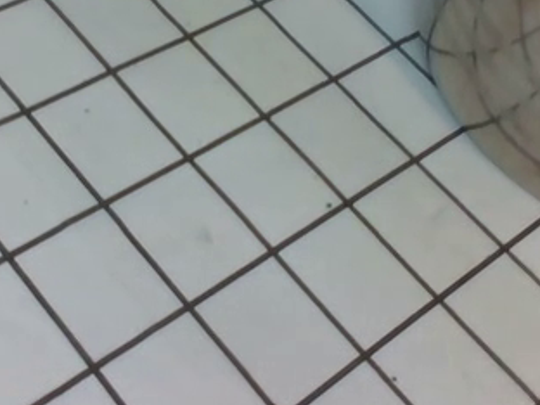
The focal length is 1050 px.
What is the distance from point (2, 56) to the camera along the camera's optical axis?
0.387 metres

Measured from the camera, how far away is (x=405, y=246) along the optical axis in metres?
0.390

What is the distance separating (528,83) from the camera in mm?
390

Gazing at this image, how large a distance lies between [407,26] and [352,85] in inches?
1.91

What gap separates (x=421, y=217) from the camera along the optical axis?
0.400 m

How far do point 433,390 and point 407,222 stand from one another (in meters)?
0.067

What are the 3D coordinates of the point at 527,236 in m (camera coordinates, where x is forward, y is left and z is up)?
(0.410, -0.098, -0.013)

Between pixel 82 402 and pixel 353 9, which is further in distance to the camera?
pixel 353 9

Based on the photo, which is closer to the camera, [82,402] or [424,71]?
[82,402]

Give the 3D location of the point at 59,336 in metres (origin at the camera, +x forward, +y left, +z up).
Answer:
(0.332, 0.067, -0.042)

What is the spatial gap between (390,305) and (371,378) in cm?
3.0

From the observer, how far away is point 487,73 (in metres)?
0.407

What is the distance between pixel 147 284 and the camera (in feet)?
1.153

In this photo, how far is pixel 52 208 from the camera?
35.7 cm

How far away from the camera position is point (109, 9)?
1.363ft

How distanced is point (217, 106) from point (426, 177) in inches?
3.39

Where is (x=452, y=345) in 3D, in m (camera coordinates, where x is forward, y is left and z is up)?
(0.372, -0.063, -0.049)

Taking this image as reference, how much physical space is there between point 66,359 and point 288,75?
0.155 meters

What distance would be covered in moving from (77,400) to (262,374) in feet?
0.200

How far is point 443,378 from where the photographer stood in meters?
0.363
